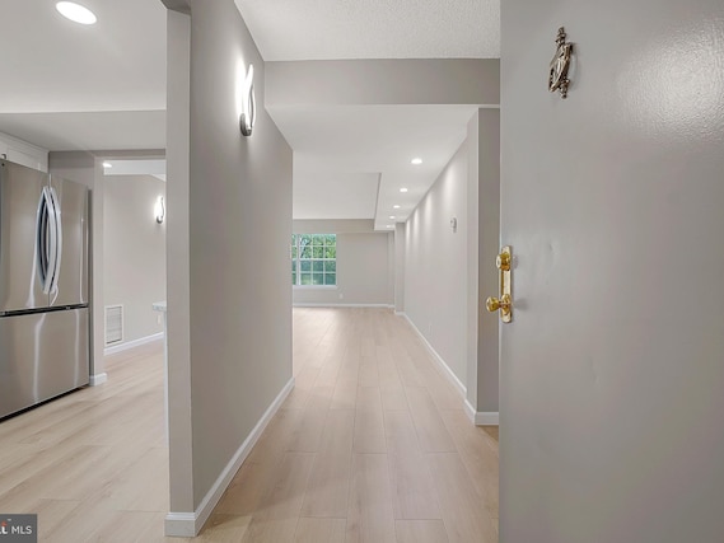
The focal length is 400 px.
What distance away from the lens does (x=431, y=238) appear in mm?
5397

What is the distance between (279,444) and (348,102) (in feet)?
7.28

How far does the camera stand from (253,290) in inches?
99.0

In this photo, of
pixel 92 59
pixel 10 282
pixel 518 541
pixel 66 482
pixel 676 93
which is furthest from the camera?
pixel 10 282

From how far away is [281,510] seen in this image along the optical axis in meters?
1.79

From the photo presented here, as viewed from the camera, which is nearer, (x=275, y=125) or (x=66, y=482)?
(x=66, y=482)

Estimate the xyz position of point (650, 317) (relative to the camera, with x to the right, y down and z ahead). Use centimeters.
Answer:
(39, 6, 55)

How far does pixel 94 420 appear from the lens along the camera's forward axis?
2881 millimetres

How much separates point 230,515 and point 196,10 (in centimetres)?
212

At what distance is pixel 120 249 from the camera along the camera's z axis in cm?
531

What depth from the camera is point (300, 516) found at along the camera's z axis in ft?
5.71

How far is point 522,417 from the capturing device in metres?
0.98

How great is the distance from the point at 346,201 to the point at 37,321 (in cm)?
565

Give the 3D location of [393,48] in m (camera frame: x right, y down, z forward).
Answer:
(0.20, -1.41, 2.57)

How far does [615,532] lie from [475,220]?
2480mm

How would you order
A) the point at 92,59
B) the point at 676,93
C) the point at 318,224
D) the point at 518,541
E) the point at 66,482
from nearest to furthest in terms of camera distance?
the point at 676,93, the point at 518,541, the point at 66,482, the point at 92,59, the point at 318,224

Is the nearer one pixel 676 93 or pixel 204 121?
pixel 676 93

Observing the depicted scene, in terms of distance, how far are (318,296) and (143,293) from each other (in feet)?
23.0

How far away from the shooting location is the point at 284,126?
303 centimetres

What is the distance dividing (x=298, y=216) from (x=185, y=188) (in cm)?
885

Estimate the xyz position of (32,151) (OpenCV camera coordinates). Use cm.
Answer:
(-294, -107, 356)

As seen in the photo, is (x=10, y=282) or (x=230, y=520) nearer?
(x=230, y=520)

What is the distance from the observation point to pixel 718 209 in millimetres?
446
